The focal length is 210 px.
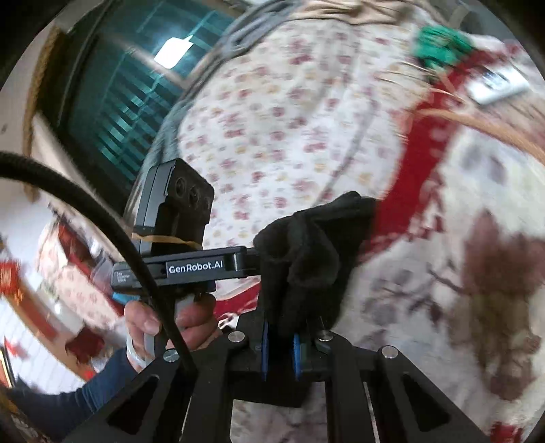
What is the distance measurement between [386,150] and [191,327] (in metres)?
0.408

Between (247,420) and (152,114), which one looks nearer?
(247,420)

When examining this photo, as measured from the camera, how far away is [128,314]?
134mm

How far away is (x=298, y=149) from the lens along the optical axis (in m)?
0.450

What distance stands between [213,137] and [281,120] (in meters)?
0.202

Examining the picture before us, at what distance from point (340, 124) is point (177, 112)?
1.821 ft

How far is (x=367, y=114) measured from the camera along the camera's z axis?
327mm

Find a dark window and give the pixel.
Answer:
[129,89]

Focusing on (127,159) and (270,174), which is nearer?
(270,174)

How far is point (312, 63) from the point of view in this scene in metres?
0.341

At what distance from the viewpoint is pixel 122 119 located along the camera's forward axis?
3.368 feet

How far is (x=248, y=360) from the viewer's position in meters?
0.070

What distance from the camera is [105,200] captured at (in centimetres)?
115.8

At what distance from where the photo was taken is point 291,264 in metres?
0.086

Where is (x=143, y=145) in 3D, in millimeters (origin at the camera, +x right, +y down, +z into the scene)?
(-924, -680, 1158)

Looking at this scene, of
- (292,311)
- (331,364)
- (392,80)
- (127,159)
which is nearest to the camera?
(331,364)

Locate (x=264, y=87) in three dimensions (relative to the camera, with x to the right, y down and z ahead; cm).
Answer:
(-2.4, -37.1, 40.6)

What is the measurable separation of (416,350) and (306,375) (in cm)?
15.1
